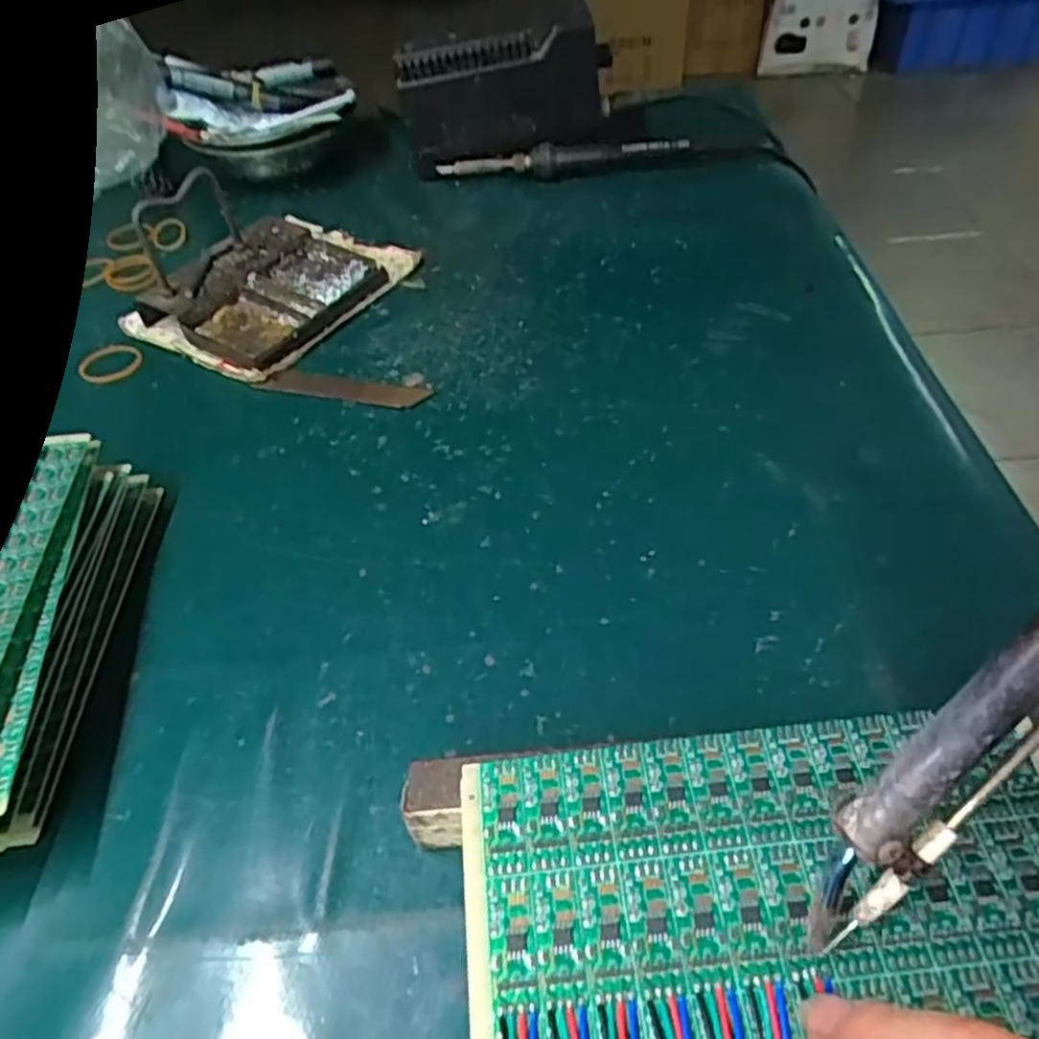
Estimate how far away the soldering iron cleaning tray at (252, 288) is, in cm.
45.5
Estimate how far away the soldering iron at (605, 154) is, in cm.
55.8
